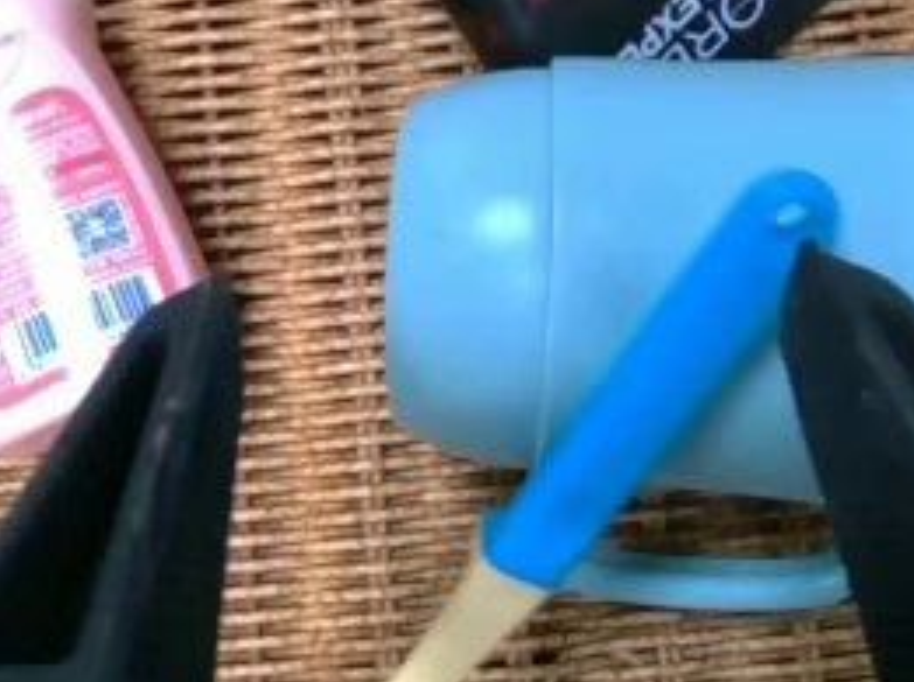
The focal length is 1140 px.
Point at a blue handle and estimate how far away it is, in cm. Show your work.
Position in the image: (709, 323)
Edge pixels: (624, 346), (703, 410)
Size in pixels = √((703 − 624)² + (410 − 346)²) = 102 px
Actual size ≈ 1.5 cm
Distance from the camera = focal length × actual size ÷ size in pixels = 1140 × 1.5 ÷ 102 = 16.8 cm
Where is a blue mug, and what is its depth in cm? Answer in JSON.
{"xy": [576, 166], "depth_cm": 17.3}
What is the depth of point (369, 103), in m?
0.25
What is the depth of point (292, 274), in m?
0.25
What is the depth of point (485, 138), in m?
0.18
